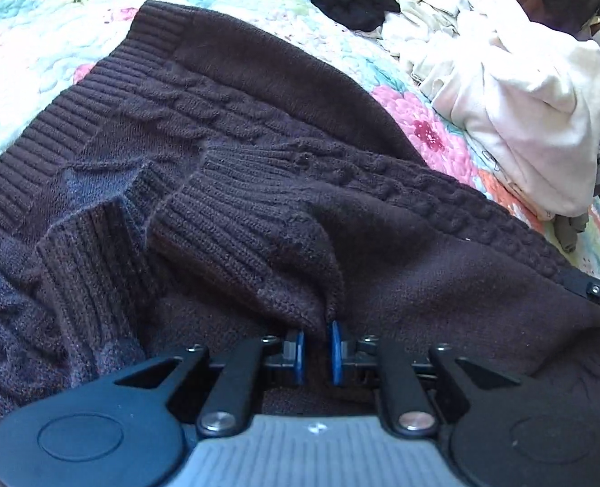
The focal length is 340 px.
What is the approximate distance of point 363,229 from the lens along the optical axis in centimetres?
17.1

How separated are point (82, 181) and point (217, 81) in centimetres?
13.3

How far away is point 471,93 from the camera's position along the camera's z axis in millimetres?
362

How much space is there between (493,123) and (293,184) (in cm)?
32.0

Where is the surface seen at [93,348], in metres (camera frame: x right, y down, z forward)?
(-0.082, 0.041, 0.111)

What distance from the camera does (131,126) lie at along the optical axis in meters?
0.191

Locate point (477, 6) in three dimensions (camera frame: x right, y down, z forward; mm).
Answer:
(245, -337, 337)

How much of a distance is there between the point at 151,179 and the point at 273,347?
105 millimetres

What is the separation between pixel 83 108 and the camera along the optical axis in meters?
0.180

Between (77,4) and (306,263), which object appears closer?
(306,263)

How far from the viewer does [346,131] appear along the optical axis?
0.810 feet

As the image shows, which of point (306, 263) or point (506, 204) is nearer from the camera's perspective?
point (306, 263)

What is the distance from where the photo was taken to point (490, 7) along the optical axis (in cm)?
31.2

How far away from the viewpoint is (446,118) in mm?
417

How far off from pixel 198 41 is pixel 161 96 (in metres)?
0.070

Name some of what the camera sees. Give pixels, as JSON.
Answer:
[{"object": "dark brown cable-knit sweater", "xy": [265, 156]}, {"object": "flowered quilt", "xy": [31, 47]}]

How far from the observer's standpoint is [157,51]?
224 millimetres

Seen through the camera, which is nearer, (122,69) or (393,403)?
(393,403)
